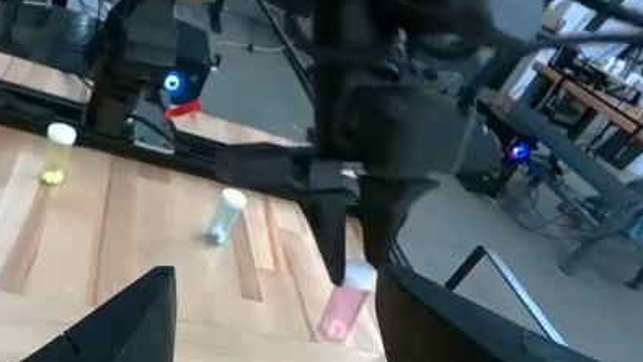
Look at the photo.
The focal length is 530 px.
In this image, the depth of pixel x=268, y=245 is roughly 0.61 meters.
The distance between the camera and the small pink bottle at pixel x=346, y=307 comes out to 0.39 meters.
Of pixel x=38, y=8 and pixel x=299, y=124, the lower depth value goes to pixel x=38, y=8.
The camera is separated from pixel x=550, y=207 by 3.75 meters.
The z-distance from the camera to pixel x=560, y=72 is 3.75 meters.
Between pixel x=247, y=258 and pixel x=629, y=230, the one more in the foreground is pixel x=247, y=258.
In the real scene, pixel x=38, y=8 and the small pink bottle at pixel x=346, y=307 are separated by 2.54 meters, point to point.
